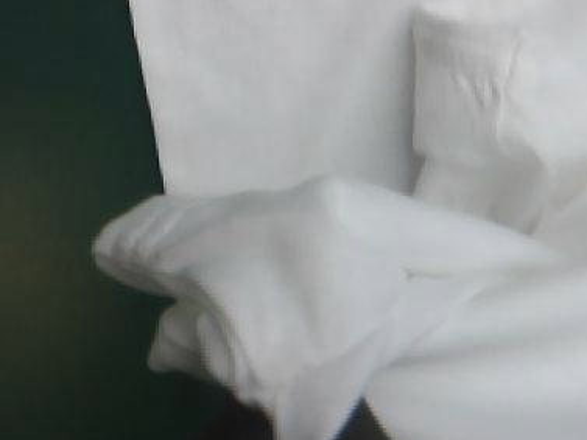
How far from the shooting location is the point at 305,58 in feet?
0.756

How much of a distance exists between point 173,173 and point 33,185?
0.045 metres

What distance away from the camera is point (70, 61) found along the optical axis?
0.236 m

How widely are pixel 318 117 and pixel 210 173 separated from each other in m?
0.037

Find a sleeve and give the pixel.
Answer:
[471, 87]

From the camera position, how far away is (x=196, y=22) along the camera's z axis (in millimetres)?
234

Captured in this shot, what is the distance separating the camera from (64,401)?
0.247 meters

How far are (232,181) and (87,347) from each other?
7.1cm

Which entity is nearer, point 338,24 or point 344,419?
point 344,419

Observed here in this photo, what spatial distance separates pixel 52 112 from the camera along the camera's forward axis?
0.780 feet

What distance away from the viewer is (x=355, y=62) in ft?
0.752

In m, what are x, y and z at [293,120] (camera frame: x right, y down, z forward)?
(0.000, -0.030, 0.231)

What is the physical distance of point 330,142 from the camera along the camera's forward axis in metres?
0.231

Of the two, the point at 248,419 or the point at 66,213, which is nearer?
the point at 248,419

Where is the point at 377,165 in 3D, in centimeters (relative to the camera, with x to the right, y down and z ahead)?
(2.5, -1.6, 23.2)

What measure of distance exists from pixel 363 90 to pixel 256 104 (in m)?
0.033

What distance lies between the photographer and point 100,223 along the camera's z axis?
0.240 meters

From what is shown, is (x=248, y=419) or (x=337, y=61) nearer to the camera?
(x=248, y=419)
